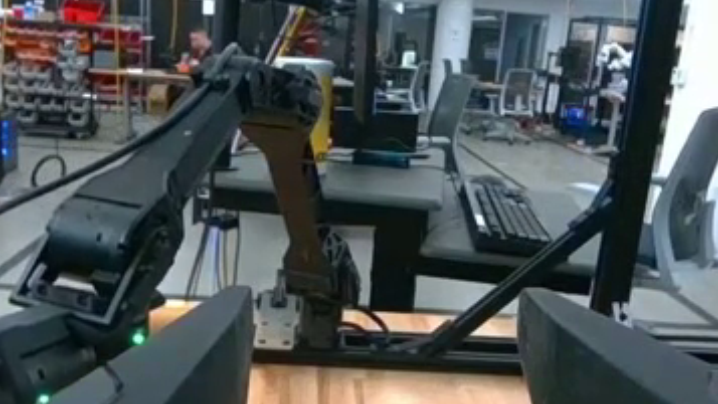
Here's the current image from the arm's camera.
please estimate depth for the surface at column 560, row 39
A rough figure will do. 4.9 m
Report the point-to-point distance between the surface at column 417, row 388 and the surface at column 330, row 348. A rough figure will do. 0.1 m
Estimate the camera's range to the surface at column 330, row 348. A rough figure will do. 0.7 m
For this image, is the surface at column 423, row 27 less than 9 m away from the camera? yes
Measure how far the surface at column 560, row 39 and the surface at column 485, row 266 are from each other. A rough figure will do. 4.3 m
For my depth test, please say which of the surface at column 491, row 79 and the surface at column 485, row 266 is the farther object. the surface at column 491, row 79
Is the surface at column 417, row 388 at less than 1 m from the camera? yes
